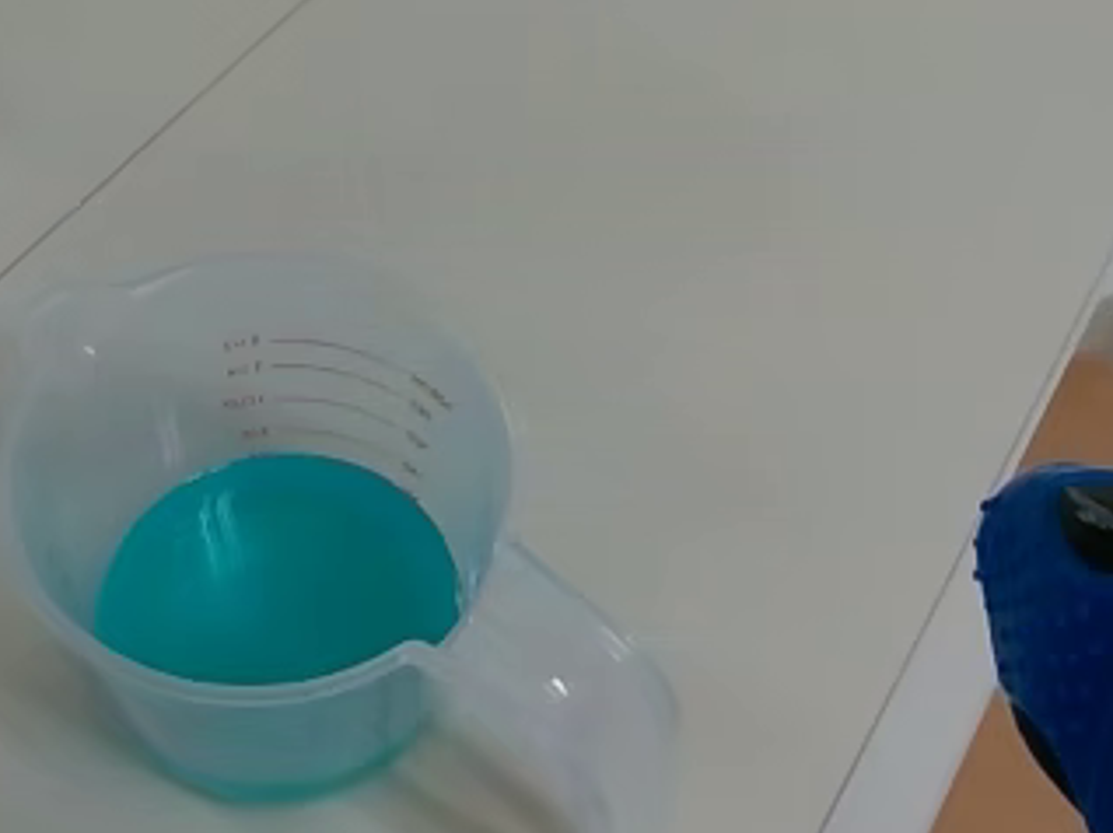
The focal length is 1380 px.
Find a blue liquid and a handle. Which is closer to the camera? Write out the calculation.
Blue liquid: at (285, 565), depth ≈ 32.1 cm
Handle: at (540, 677), depth ≈ 25.0 cm
Compare the depths: 25.0 < 32.1
Closer to the camera: handle
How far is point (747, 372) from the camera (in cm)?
39.0
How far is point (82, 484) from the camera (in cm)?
29.1
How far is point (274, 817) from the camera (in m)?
0.308
